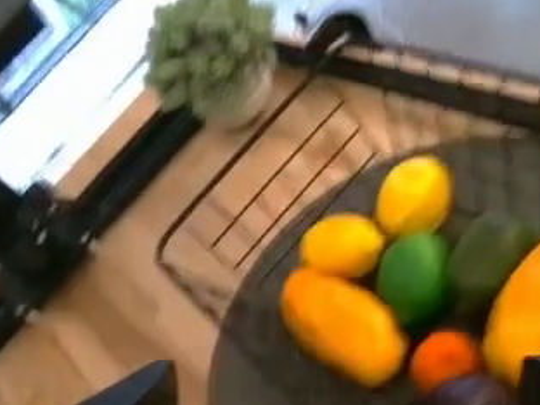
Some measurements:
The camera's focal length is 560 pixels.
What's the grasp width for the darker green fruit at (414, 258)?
around 1.8 in
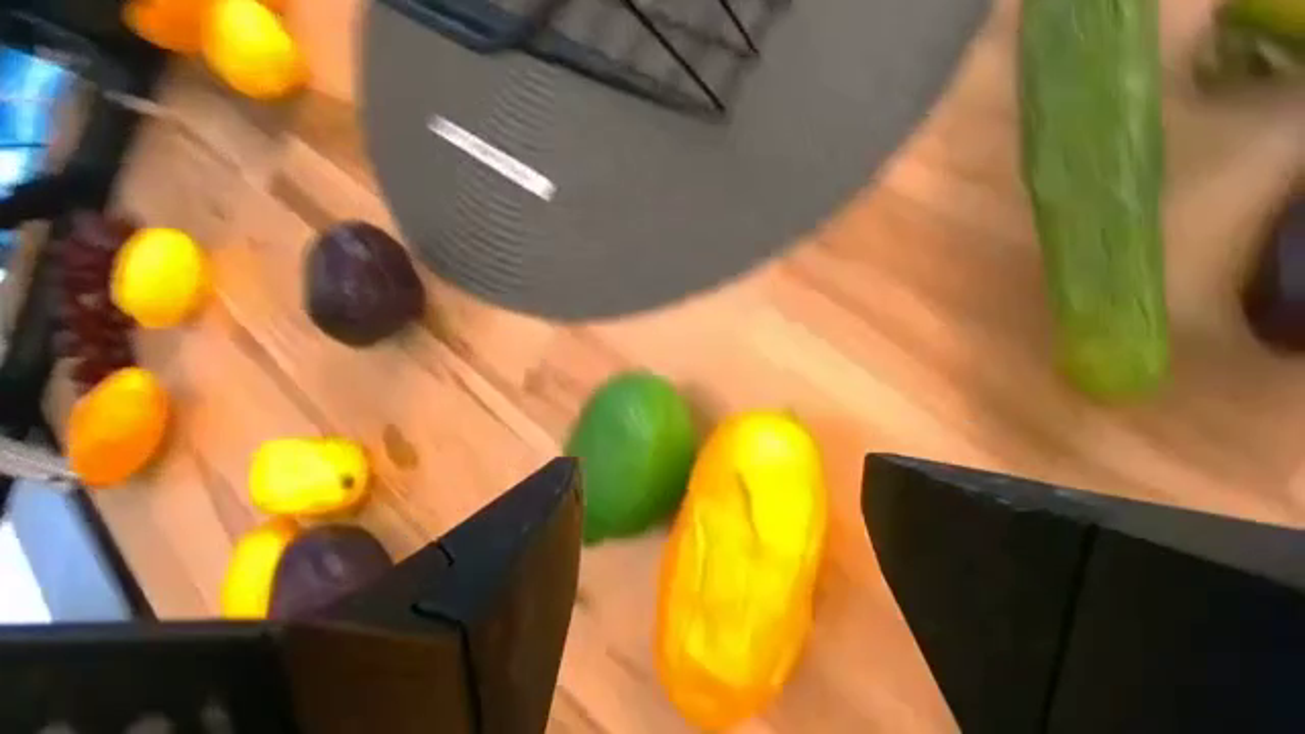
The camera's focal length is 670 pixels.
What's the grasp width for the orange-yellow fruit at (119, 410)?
around 3.2 in
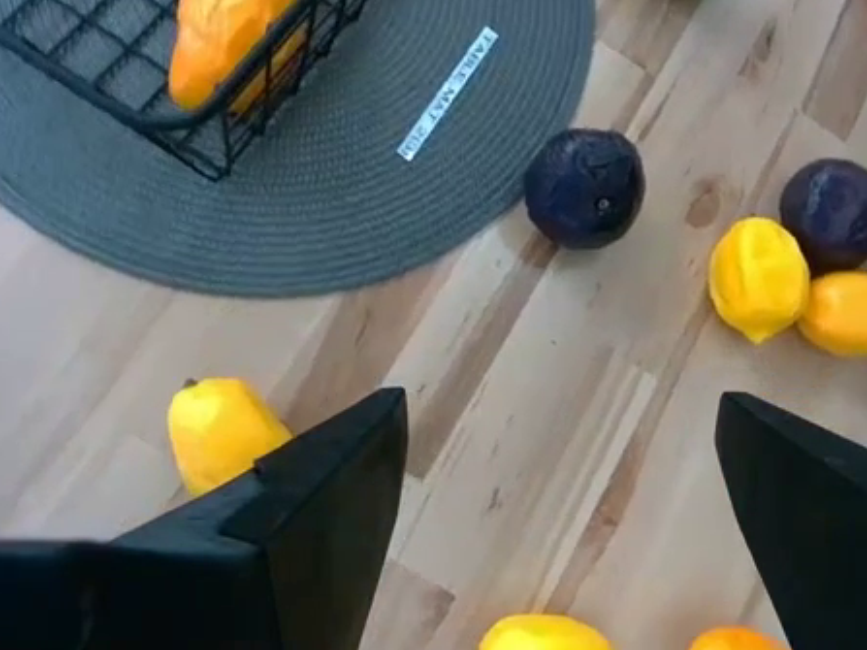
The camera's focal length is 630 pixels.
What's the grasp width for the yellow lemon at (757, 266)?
around 2.3 in
